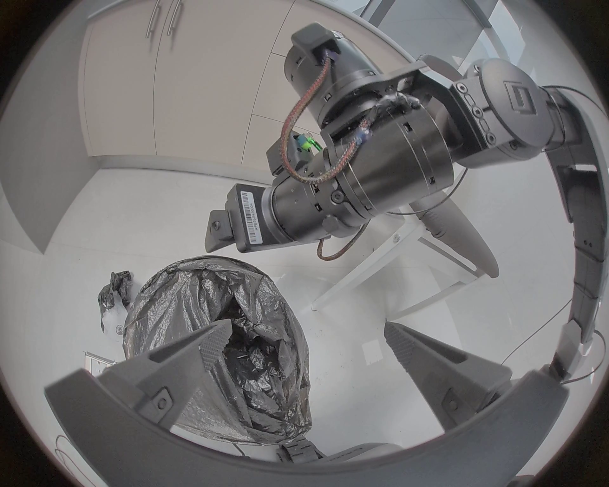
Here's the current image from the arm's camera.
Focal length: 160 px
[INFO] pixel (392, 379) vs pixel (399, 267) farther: Pixel (399, 267).
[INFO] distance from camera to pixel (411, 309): 50.6 cm.
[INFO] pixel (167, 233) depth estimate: 45.7 cm.
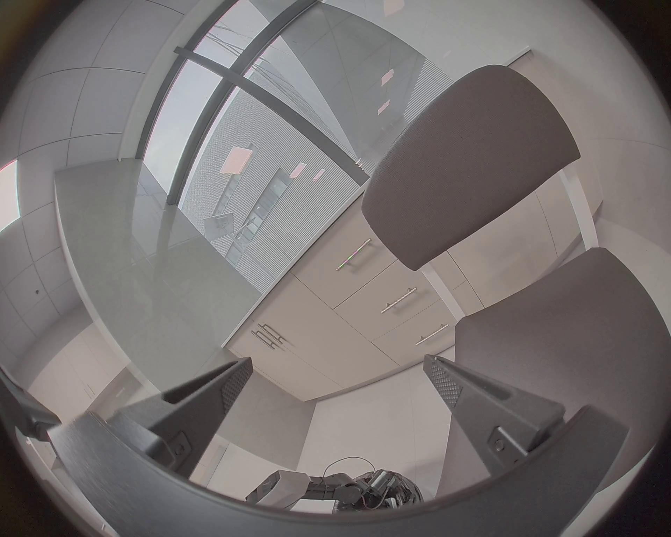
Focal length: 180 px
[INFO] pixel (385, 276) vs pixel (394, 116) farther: Pixel (394, 116).
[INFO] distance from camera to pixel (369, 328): 69.9 cm.
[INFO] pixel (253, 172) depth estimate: 99.2 cm.
